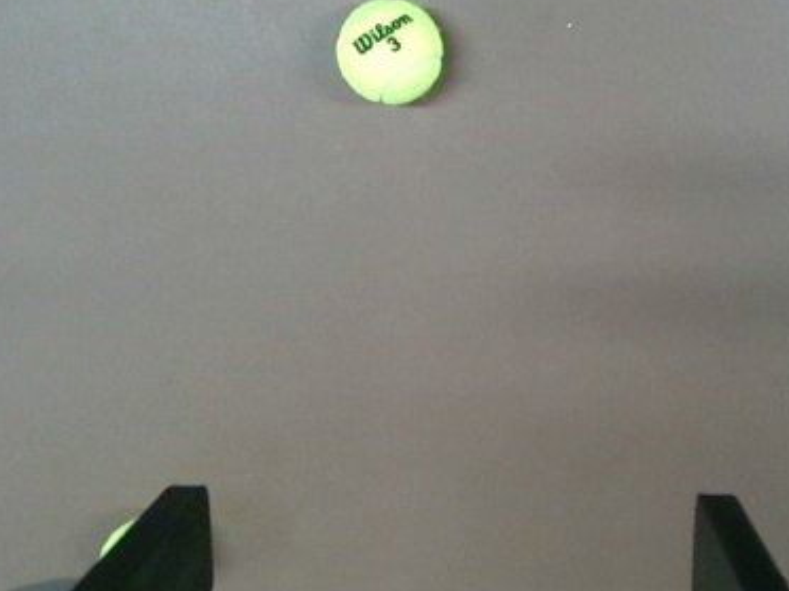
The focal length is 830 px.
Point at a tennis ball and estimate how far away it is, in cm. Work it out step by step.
Pixel: (387, 39)
Endpoints: (338, 51), (442, 51)
Span in the image = 442 - 338 = 104 px
Physical span ≈ 6.6 cm
Depth = focal length * physical span / span in the image = 830 * 6.6 / 104 = 52.7 cm
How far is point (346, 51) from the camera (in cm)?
52.1
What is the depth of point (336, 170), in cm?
58.7
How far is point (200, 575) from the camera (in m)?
0.151
